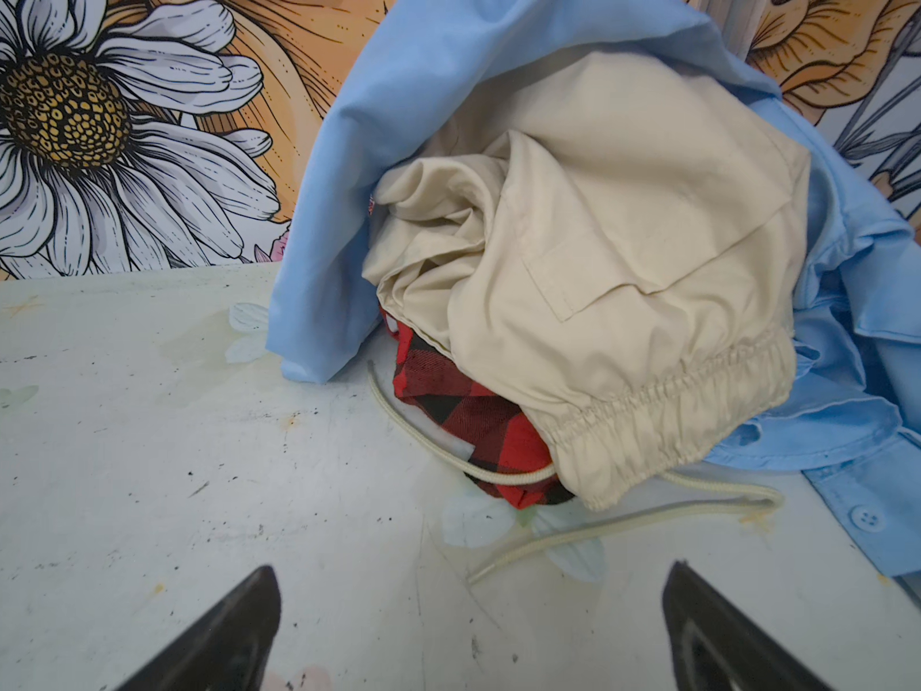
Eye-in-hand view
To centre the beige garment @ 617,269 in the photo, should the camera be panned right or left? Right
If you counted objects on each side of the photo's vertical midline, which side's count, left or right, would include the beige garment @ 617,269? Right
